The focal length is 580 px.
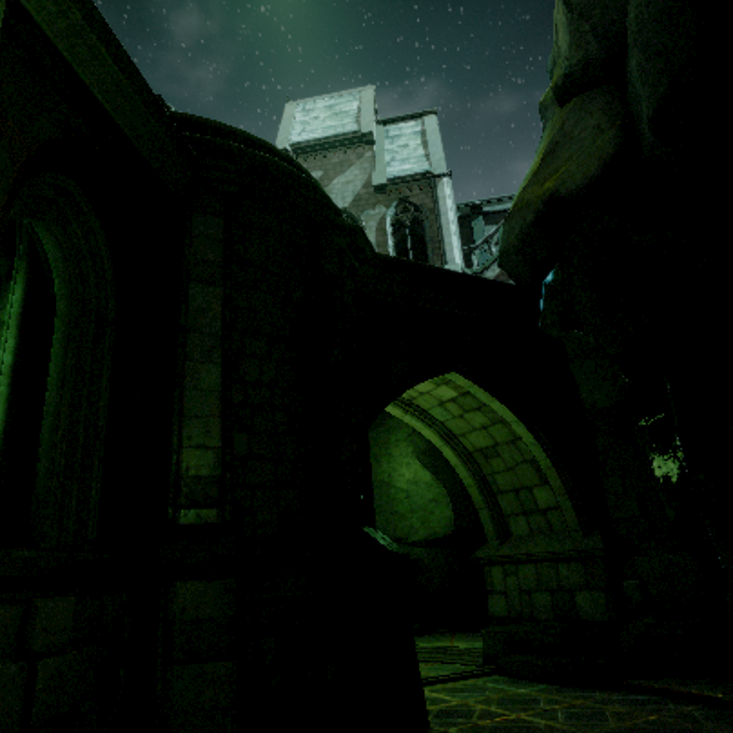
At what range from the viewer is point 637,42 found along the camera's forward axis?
8.76m

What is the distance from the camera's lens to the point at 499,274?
2820cm

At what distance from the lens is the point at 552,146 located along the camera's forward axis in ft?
40.5

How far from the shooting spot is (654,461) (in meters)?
11.6

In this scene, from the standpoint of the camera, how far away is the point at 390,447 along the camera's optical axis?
16014 mm

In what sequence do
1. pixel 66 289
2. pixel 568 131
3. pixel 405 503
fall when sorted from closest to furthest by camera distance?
pixel 66 289
pixel 568 131
pixel 405 503

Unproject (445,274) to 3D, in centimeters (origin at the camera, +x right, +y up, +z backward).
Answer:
(182, 215, -1364)

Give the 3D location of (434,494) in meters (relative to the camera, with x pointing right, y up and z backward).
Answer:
(1.78, -3.39, -15.63)

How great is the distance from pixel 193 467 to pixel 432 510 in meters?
10.4

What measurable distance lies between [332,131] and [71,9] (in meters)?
28.2

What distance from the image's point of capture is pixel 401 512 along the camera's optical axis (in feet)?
52.8

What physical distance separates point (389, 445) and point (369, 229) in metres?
16.2

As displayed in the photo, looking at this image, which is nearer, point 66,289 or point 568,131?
point 66,289

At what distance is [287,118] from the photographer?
3375cm

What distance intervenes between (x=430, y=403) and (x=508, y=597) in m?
5.12

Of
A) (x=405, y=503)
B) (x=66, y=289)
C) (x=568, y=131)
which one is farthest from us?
(x=405, y=503)

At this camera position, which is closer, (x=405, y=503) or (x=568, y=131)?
(x=568, y=131)

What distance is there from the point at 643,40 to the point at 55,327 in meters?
8.98

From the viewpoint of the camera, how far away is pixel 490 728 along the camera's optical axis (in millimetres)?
7565

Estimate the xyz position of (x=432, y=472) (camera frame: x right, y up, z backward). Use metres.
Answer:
(1.71, -2.77, -15.38)

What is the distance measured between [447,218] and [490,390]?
1745cm

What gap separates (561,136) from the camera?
40.0ft
